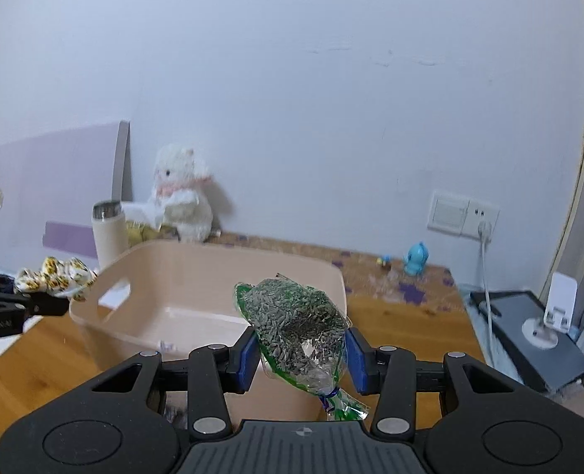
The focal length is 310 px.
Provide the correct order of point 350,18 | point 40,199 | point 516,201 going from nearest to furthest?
point 350,18 < point 516,201 < point 40,199

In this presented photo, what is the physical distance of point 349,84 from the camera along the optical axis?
60.8 centimetres

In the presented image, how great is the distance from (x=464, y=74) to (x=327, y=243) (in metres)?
0.52

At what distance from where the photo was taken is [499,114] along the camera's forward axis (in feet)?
1.79

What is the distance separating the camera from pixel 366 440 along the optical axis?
0.05 m

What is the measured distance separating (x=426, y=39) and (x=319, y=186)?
1.403 feet

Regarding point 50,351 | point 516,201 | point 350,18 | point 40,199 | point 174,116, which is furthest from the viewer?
point 40,199

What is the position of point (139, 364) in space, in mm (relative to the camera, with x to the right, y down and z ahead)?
(-47, 37, 81)

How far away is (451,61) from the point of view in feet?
1.75

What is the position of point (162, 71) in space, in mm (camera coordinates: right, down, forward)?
(-332, -431, 673)

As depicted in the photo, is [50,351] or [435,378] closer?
[435,378]

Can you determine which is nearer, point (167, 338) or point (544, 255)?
point (167, 338)

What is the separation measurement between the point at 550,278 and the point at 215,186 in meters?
0.93

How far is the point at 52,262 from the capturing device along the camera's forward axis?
198 millimetres

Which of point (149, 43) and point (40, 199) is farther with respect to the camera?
point (40, 199)

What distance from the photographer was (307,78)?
62.2 cm

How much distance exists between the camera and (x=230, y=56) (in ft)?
2.07

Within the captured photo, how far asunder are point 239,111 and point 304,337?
0.66 metres

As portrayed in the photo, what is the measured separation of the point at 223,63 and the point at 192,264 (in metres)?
0.49

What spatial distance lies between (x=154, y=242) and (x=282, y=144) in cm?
38.1

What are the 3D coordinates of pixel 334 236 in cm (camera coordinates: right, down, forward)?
(10.2, -0.2, 74.2)

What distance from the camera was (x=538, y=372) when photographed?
0.40 meters

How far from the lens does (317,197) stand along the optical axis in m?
0.72
